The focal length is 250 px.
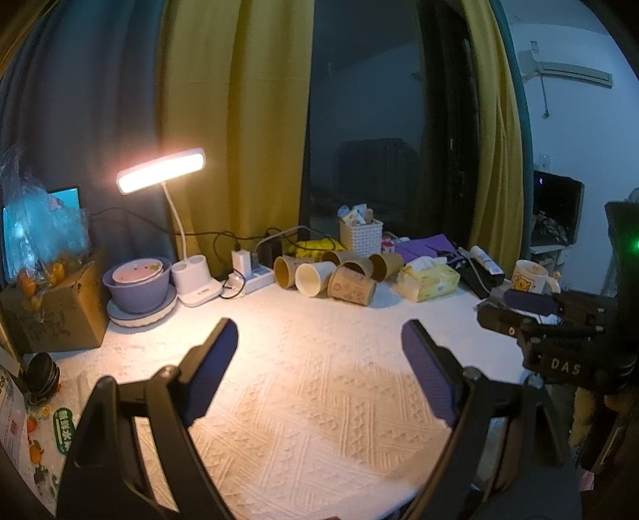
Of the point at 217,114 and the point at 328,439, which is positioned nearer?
the point at 328,439

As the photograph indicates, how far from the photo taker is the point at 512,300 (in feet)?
0.58

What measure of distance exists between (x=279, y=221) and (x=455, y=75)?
3.850 ft

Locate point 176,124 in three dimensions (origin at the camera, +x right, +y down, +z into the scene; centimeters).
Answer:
(-28.4, -27.0, 37.9)

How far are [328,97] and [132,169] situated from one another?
0.78 m

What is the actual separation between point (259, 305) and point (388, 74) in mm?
1107

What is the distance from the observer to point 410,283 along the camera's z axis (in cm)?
50.1

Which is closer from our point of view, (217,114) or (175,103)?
(175,103)

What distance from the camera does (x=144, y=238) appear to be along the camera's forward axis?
46.6 cm

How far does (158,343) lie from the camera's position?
0.35 metres

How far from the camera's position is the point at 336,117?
822 millimetres

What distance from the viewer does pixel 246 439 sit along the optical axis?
21.6 centimetres

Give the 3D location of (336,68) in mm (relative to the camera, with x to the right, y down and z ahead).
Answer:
(78, -757, 758)

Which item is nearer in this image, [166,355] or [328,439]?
[328,439]

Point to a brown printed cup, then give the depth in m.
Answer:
(352, 286), 0.478 m

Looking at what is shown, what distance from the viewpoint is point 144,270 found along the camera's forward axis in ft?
1.43

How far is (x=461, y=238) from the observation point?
1102 mm

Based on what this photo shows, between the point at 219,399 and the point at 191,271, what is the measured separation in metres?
0.32

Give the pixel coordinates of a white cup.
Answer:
(314,277)
